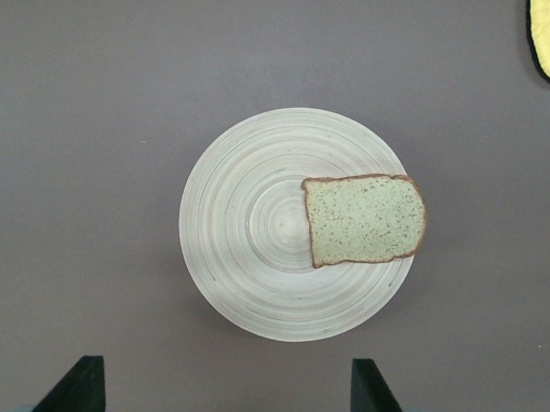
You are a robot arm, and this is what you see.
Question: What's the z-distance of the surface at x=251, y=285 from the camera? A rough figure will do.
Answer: 53 centimeters

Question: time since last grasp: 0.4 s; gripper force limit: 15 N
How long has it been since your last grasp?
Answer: 0.4 s

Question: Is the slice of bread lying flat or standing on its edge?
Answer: The slice is lying flat.

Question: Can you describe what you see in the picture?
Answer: A slice of bread rests on a round, whitish plate with a ringed pattern on a grey surface, with two dark gripper fingers at the bottom edge and a bit of something yellow with a black border in the top right corner.

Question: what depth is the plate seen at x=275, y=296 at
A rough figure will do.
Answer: 53 centimeters

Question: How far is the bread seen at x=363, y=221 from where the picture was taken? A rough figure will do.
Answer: 49 centimeters

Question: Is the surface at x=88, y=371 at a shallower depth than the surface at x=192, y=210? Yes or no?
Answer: yes

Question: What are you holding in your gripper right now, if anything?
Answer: Nothing

